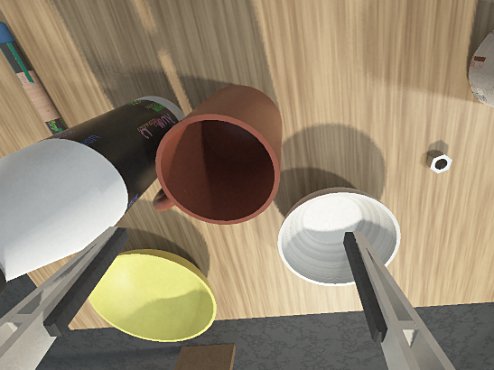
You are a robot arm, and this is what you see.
The TCP, moving up or down in the tool frame to center on the marker at column 26, row 76, needs to go 2.1 cm up.
The lateral offset of the mug at column 222, row 158 from the gripper fingertips is 3.7 cm left.
To bring the fingertips to the bowl at column 154, row 296, the gripper must move 13.8 cm left, 23.9 cm down and 15.6 cm forward.
